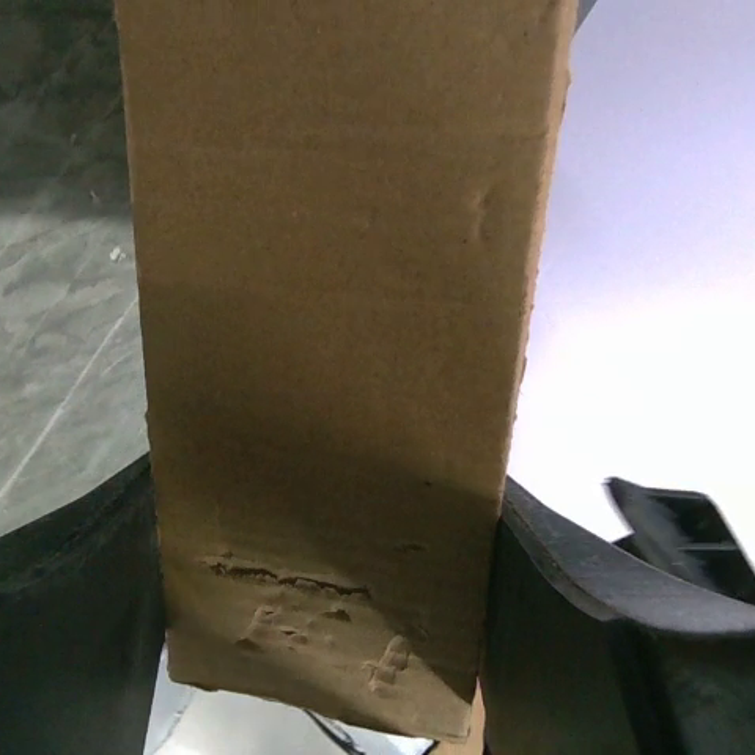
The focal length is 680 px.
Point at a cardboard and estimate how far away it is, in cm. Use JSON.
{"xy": [342, 121], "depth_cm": 8.7}
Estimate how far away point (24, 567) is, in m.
0.082
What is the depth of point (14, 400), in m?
0.238
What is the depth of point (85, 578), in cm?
8.8
